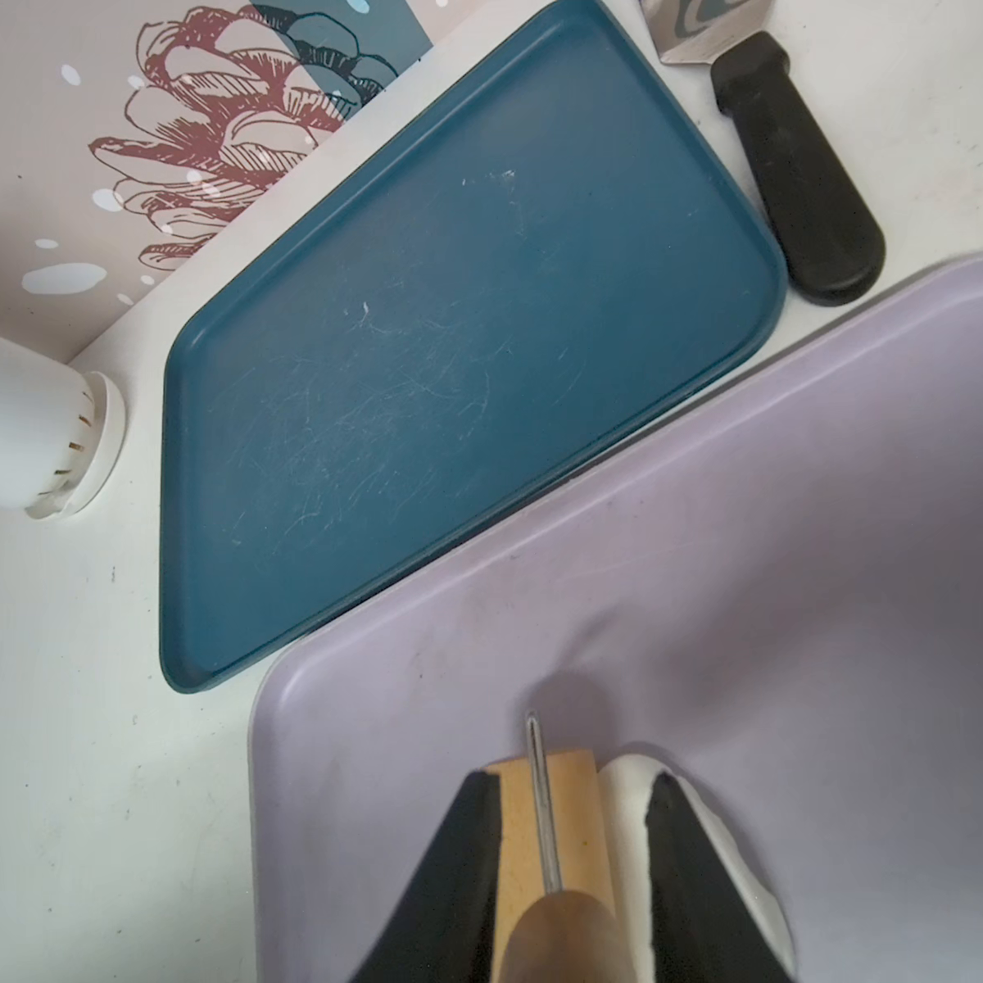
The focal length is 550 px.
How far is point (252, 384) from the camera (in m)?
0.369
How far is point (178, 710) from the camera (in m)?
0.316
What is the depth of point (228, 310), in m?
0.411
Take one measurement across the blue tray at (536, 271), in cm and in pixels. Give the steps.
Physical size ~ 38.2 cm
Edge pixels: (161, 528), (704, 141)
Size in the image = sqrt((704 - 161)**2 + (528 - 141)**2) = 667 px
